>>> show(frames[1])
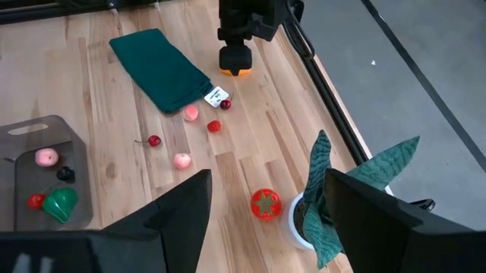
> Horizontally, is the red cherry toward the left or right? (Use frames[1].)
left
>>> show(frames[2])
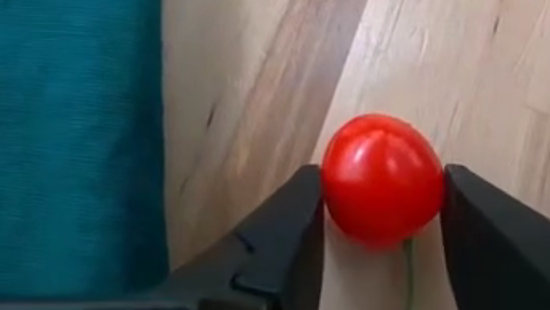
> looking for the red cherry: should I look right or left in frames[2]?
right
